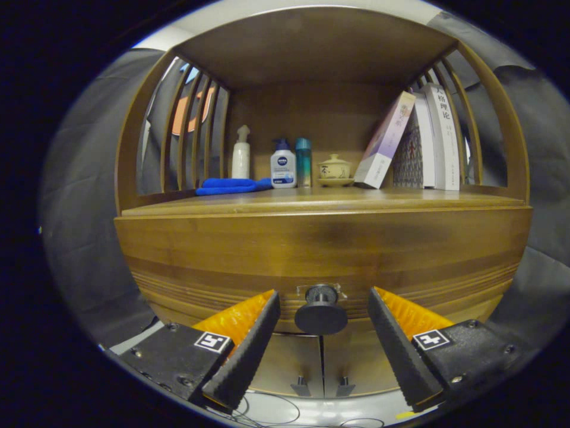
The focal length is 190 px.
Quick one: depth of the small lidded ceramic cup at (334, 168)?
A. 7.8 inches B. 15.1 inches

B

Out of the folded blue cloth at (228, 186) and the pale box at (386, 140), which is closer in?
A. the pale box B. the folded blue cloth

A

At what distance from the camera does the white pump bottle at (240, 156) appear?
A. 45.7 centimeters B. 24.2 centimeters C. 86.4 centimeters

A

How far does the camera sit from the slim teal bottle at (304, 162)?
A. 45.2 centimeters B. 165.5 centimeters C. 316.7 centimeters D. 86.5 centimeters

A

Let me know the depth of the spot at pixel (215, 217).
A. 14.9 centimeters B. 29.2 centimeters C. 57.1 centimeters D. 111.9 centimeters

A

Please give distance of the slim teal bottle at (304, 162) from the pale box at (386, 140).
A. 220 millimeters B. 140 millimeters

A

